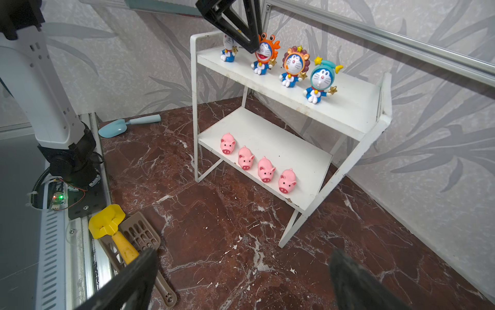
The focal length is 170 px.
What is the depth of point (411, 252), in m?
0.48
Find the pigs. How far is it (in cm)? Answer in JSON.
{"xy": [266, 173], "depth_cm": 34.0}
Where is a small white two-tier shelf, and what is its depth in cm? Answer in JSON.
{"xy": [348, 107], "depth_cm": 24.3}
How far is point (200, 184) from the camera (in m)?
0.52
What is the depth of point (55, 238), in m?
0.37
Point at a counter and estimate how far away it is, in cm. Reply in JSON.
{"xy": [227, 215], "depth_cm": 47.1}
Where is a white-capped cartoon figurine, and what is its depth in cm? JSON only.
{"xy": [227, 53], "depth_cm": 28.5}
